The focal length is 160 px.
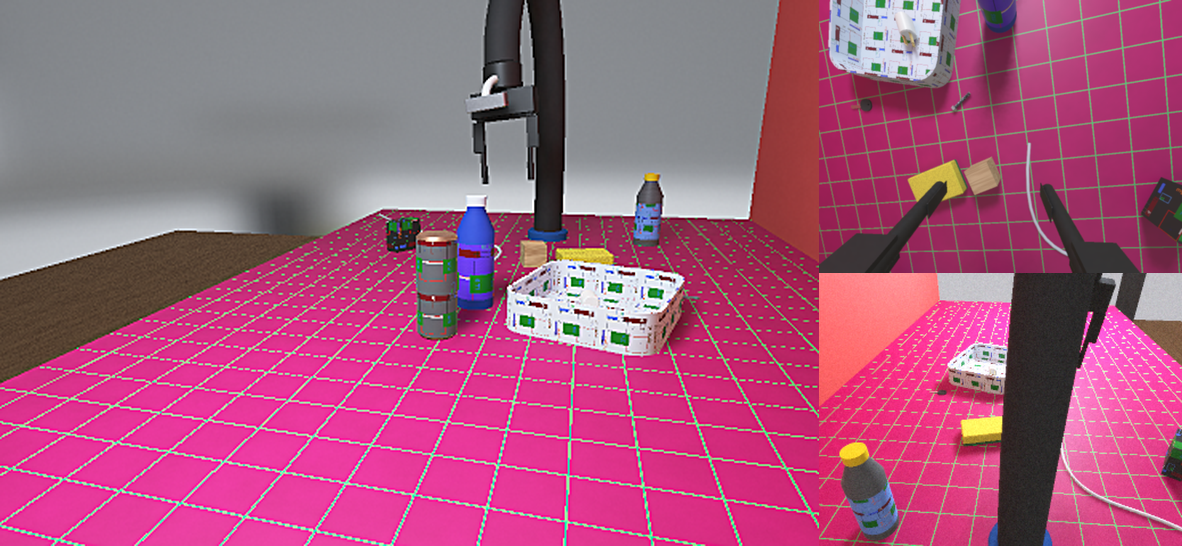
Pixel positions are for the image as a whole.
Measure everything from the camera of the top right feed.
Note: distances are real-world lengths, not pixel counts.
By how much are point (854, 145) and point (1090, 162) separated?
469 mm

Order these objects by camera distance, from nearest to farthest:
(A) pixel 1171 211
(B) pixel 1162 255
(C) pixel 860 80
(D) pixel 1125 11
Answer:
(A) pixel 1171 211 < (D) pixel 1125 11 < (B) pixel 1162 255 < (C) pixel 860 80

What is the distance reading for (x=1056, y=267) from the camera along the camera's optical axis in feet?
0.960

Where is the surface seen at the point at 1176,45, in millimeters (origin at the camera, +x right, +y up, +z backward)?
(265, 136, -238)

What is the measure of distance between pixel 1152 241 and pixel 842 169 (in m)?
0.612

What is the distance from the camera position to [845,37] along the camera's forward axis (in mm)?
282

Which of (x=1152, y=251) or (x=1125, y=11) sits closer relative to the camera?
(x=1125, y=11)

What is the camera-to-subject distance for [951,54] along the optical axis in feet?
0.915

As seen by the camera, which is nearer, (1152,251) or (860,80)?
(1152,251)

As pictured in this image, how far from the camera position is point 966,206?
12.17 inches

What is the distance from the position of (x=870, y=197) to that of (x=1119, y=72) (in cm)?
52.8

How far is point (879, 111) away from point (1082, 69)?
38.9 centimetres

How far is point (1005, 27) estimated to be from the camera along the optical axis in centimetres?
25.9

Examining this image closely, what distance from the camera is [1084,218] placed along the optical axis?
27.8 centimetres

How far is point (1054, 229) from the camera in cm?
28.7

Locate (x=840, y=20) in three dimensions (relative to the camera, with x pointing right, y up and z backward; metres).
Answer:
(-0.274, 0.198, -0.271)

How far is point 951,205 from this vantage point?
31.3 centimetres

